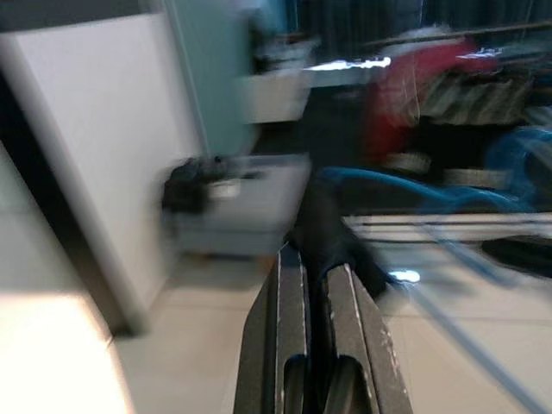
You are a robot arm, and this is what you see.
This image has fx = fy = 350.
Of point (247,318) and point (53,166), which sits deeper in the scene?
point (53,166)
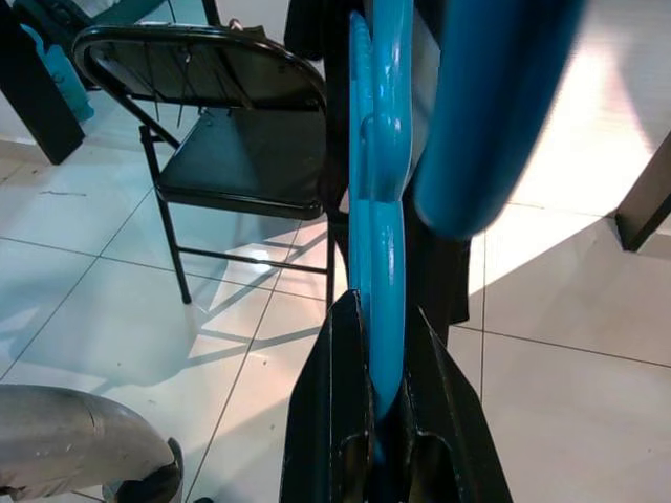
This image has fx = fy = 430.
Of point (100,62) and point (233,465), which sits deeper in the scene?
point (233,465)
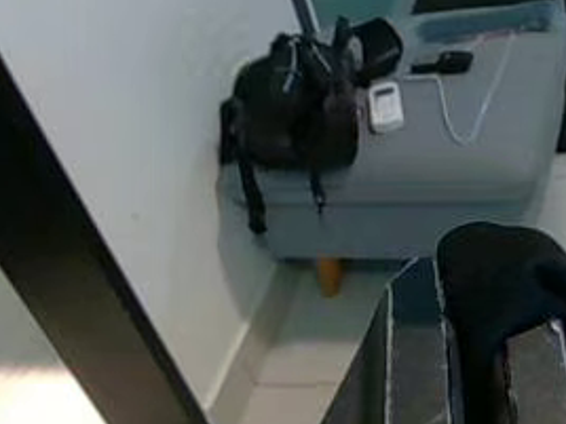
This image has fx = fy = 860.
Of point (524,416) and point (284,201), which sits deeper in the scene?
point (284,201)
